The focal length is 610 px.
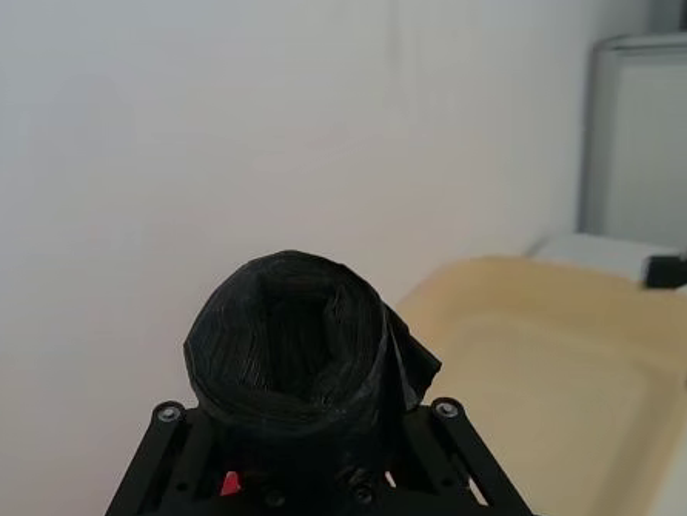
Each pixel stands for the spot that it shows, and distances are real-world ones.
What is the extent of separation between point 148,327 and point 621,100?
72.4 cm

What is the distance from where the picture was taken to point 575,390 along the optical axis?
1.911 ft

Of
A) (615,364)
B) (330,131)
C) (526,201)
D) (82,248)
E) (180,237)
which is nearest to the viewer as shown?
(82,248)

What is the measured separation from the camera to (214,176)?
0.40 meters

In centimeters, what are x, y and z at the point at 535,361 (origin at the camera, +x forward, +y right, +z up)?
(62.5, 19.2, -10.5)

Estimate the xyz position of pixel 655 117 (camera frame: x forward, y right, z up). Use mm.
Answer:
(834, 400, 179)

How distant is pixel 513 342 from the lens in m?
0.66

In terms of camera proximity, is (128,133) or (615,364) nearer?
(128,133)

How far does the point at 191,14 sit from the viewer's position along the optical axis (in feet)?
1.14

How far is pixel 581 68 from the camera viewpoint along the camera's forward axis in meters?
0.85

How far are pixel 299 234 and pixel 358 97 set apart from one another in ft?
0.39

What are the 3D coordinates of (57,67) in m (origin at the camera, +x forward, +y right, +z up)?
(0.292, -0.141, 0.094)

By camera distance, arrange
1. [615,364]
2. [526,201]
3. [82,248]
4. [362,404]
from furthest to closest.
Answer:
1. [526,201]
2. [615,364]
3. [82,248]
4. [362,404]

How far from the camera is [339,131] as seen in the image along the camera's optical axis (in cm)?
48.4

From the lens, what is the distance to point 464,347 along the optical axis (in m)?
0.66

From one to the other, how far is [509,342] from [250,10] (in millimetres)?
434

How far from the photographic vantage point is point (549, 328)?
0.66 metres

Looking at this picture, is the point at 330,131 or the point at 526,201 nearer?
the point at 330,131

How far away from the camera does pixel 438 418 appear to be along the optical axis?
0.524 ft

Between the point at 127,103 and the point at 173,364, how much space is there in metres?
0.17

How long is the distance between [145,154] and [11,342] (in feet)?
0.42

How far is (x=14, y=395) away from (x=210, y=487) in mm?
219
